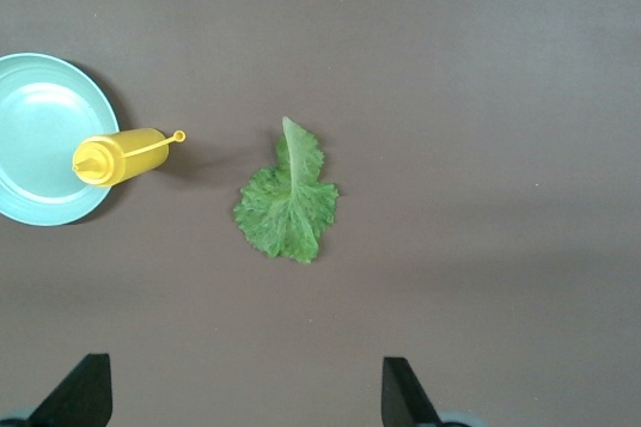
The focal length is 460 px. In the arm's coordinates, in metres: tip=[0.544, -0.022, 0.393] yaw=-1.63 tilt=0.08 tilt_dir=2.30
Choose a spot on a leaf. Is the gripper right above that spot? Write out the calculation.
Leaf: pixel (285, 209)
Going straight down, the gripper lands at: (287, 193)
Error right in the image ≈ -0.004 m
Error up in the image ≈ -0.018 m
Image right, in the arm's axes = (cos(yaw), sin(yaw)) = (cos(-1.63), sin(-1.63)) = (-0.059, -0.998)
Image up, in the arm's axes = (-sin(yaw), cos(yaw)) = (0.998, -0.059)
Move = error right × image right + error up × image up = -0.004 × (-0.059, -0.998) + (-0.018) × (0.998, -0.059) = (-0.018, 0.005) m
Target = tip + move = (0.544, -0.022) + (-0.018, 0.005) = (0.526, -0.017) m
Distance to move = √((-0.018)² + 0.005²) = 0.019 m
Lined up (within 0.02 m)? 0.019 < 0.02, so yes
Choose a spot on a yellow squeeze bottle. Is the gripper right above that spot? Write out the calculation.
Yellow squeeze bottle: pixel (113, 158)
Going straight down, the gripper lands at: (287, 193)
Error right in the image ≈ -0.148 m
Error up in the image ≈ 0.054 m
Image right, in the arm's axes = (cos(yaw), sin(yaw)) = (cos(-1.63), sin(-1.63)) = (-0.059, -0.998)
Image up, in the arm's axes = (-sin(yaw), cos(yaw)) = (0.998, -0.059)
Move = error right × image right + error up × image up = -0.148 × (-0.059, -0.998) + 0.054 × (0.998, -0.059) = (0.063, 0.145) m
Target = tip + move = (0.544, -0.022) + (0.063, 0.145) = (0.607, 0.123) m
Distance to move = √(0.063² + 0.145²) = 0.158 m
Lined up (within 0.02 m)? 0.158 ≥ 0.02, so no
